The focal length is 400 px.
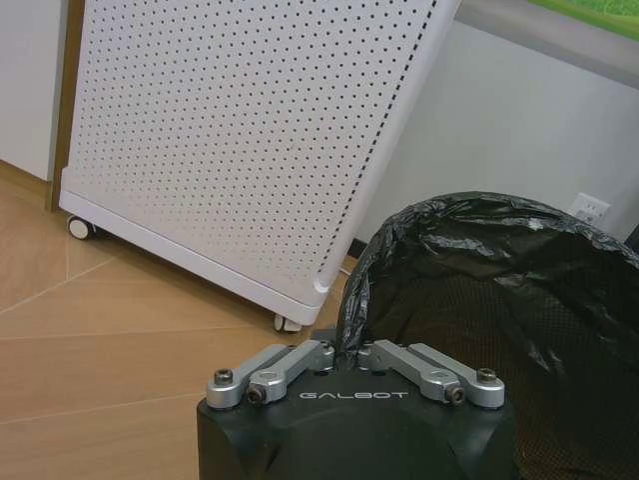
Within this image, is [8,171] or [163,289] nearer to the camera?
[163,289]

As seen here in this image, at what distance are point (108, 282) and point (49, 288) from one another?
9.2 cm

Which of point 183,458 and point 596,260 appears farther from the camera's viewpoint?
point 183,458

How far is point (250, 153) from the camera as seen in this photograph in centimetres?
63.8

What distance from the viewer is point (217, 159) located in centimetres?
65.7

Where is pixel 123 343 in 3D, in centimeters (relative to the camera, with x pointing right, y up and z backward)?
(-30.9, -15.2, -61.1)

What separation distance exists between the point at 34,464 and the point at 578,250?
1.823 ft

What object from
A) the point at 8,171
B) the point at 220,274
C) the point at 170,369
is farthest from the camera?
the point at 8,171

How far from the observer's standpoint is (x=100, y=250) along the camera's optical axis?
0.793m

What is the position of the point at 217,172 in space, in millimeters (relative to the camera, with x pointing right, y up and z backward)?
(-176, 124, -664)

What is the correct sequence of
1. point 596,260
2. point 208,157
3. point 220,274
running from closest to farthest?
point 596,260 → point 208,157 → point 220,274

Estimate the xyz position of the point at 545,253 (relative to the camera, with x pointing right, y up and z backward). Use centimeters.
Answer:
(13.9, -0.5, -24.1)

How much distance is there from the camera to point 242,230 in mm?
687

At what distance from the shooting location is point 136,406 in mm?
527

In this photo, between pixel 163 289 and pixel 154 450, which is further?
pixel 163 289

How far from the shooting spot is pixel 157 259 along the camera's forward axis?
836mm

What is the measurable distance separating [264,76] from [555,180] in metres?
0.817

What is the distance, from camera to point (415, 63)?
1.789ft

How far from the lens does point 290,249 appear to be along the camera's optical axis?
676 mm

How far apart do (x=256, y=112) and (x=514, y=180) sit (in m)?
0.747

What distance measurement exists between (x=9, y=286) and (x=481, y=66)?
3.587 feet

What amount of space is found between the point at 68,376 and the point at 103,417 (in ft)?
0.270

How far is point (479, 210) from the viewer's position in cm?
23.5
